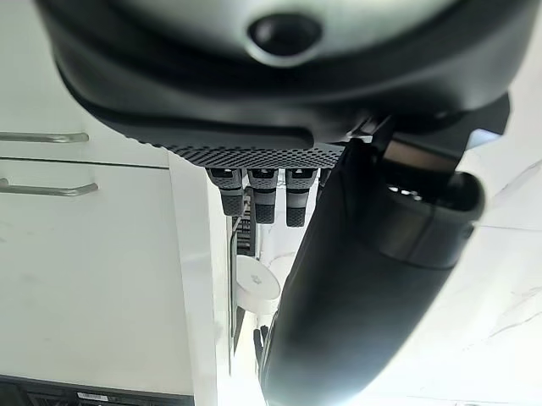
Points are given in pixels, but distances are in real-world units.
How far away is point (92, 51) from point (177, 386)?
591 millimetres

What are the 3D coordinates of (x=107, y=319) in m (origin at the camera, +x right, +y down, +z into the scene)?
(-0.293, 0.177, 0.430)

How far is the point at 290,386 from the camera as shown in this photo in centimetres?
8.8

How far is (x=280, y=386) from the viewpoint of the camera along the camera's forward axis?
90 mm

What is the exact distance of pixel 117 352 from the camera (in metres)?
0.461

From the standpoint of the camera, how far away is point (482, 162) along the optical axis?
69.0 cm

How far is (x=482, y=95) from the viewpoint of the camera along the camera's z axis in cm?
5.4

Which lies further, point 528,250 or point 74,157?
point 528,250

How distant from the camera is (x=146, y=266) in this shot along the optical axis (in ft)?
1.268

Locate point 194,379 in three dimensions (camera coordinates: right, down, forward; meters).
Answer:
(-0.147, 0.275, 0.428)

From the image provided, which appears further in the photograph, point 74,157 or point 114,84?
point 74,157

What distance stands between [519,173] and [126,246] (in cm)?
93.1

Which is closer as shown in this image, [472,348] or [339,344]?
[339,344]

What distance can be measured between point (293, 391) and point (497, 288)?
1023mm

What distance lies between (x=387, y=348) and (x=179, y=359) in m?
0.498

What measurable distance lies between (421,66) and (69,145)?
0.398 m

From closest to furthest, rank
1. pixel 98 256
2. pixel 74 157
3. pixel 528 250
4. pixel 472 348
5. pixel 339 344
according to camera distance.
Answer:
pixel 339 344 < pixel 74 157 < pixel 98 256 < pixel 528 250 < pixel 472 348

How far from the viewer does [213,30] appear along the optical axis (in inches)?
1.85

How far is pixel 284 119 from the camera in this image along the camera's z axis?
6.1cm

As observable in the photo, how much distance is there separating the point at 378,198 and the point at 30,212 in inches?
18.74

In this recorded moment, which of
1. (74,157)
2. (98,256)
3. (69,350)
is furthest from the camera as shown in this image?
(69,350)

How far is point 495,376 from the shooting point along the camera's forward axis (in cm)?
99.0

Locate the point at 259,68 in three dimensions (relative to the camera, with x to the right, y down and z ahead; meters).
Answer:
(-0.005, -0.029, 0.051)
